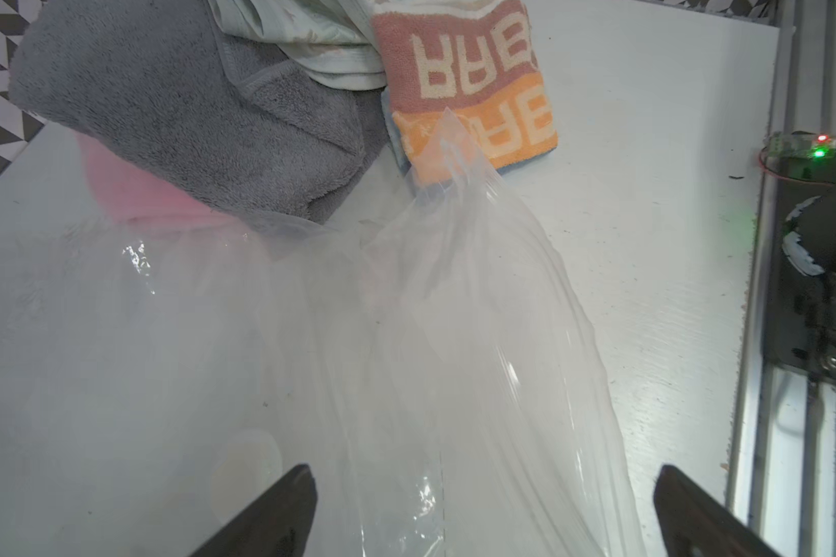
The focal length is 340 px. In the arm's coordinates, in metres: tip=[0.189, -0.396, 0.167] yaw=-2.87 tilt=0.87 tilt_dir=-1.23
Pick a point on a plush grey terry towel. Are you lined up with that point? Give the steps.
Plush grey terry towel: pixel (161, 86)
Where the gripper would land if lowered straight down: (471, 437)
Error right in the image ≈ -0.203 m
Error up in the image ≈ 0.206 m
Image right, in the arm's axes = (cos(yaw), sin(yaw)) = (cos(-2.87), sin(-2.87)) = (-0.963, -0.268)
Image up, in the arm's axes = (-sin(yaw), cos(yaw)) = (0.268, -0.963)
Move = error right × image right + error up × image up = -0.203 × (-0.963, -0.268) + 0.206 × (0.268, -0.963) = (0.251, -0.144) m
Goal = tip + move = (0.189, -0.396) + (0.251, -0.144) = (0.440, -0.540) m
Distance to move = √(0.251² + (-0.144)²) = 0.289 m
Lined up (within 0.02 m)? 0.289 ≥ 0.02, so no
